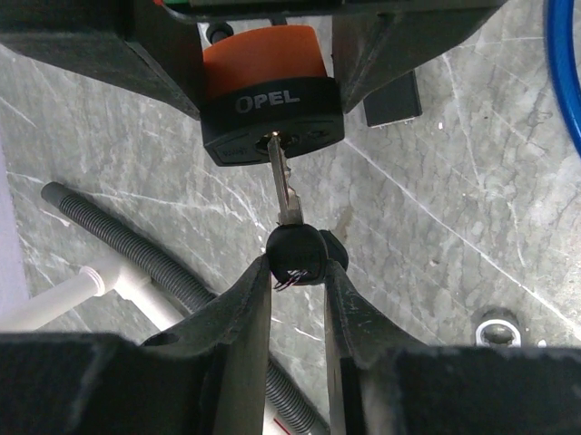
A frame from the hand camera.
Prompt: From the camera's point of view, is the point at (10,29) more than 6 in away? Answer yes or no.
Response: No

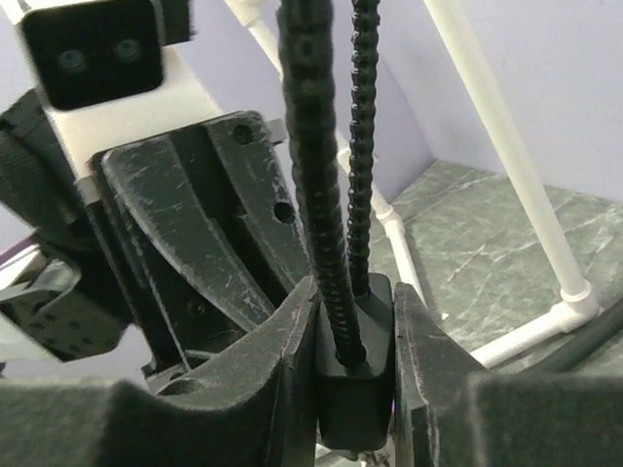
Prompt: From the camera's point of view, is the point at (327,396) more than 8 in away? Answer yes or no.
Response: No

